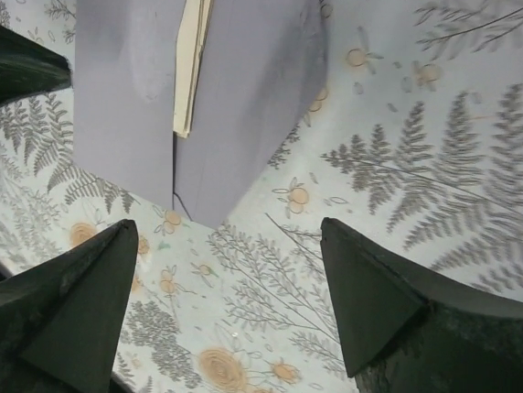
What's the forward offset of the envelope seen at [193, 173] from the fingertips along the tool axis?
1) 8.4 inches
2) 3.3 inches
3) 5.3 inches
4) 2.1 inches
2)
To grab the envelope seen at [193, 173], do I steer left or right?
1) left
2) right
1)
